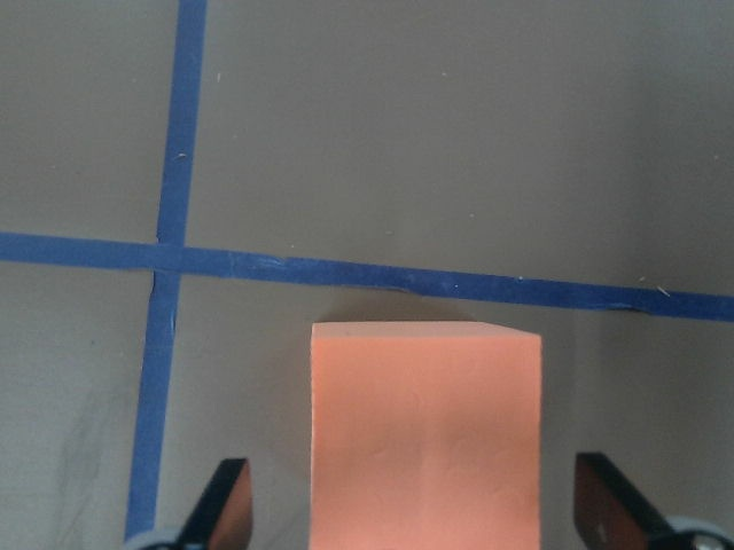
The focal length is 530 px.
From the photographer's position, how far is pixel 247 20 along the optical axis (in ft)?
0.638

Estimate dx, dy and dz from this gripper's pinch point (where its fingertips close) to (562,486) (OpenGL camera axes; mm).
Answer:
(61, -22, -41)

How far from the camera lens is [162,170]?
19.1 centimetres

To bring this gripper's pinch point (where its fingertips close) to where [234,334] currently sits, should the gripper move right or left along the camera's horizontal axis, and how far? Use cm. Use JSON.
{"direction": "left", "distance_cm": 6.1}

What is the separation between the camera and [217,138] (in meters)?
0.193

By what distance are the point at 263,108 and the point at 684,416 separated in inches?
7.80

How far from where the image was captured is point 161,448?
0.625ft

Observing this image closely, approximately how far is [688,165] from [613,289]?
5.8 cm

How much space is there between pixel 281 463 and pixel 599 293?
13.5 cm

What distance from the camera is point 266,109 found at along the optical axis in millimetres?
194

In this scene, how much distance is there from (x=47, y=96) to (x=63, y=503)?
14.5 cm

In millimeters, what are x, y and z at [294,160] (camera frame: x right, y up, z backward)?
(-27, 42, -195)

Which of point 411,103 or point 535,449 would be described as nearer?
point 535,449

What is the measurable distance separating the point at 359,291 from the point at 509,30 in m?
0.115

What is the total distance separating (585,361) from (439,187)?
0.283ft

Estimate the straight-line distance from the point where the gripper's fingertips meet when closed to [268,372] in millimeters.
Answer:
63

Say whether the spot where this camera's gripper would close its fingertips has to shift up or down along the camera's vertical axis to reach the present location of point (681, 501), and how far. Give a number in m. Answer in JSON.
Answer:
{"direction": "down", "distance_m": 0.029}

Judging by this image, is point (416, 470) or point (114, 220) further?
point (114, 220)

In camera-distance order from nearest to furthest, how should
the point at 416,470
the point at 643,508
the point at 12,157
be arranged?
1. the point at 643,508
2. the point at 416,470
3. the point at 12,157

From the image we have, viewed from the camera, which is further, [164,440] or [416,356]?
[164,440]

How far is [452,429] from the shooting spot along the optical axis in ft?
0.448

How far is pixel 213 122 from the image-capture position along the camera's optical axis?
193 millimetres

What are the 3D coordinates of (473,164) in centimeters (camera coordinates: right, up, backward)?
(3.9, 4.2, -20.0)

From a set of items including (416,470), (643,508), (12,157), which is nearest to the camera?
(643,508)

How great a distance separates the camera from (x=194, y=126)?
0.192m

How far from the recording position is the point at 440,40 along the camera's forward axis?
200 mm

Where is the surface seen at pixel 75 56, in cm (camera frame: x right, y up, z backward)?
(-10.5, 7.9, -19.0)
